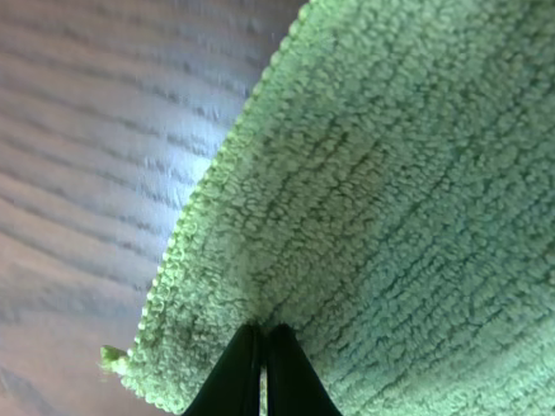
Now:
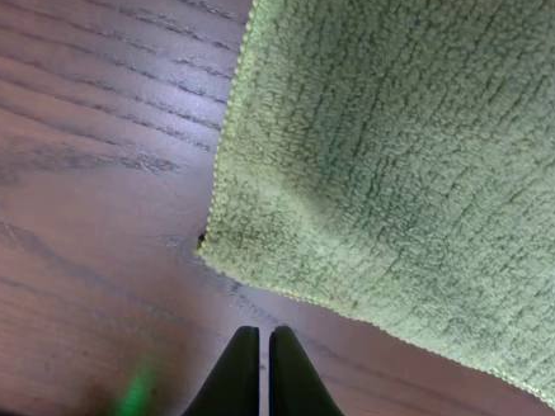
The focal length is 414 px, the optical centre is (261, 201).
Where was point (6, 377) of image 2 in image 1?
out of view
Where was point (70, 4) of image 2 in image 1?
[107, 128]
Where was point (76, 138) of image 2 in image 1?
[96, 279]
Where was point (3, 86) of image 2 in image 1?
[15, 214]
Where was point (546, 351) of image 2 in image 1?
out of view
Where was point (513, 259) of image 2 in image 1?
out of view
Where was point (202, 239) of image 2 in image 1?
moved
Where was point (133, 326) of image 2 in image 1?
out of view
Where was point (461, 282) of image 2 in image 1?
out of view
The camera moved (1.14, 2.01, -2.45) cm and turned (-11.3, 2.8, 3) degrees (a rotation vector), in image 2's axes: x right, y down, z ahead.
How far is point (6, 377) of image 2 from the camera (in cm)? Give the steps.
Same point in image 1: out of view, so can't triangulate
Estimated depth ≈ 20.5 cm
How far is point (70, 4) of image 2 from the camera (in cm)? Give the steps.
Same point in image 1: (107, 128)
Lens distortion: small
Without the rotation = (107, 128) rotated by (11.3, -2.8, -3) degrees = (68, 47)
Parallax in y = 47 - 4 = 43 px
Pixels from centre = 47 - 201 = -154 px
Depth = (focal length · move down - pixels from centre · move ahead) / parallax = (414 · 2.01 - (-154) · (-2.45)) / 43 = (832.14 - 377.3) / 43 = 454.84 / 43 = 10.6 cm
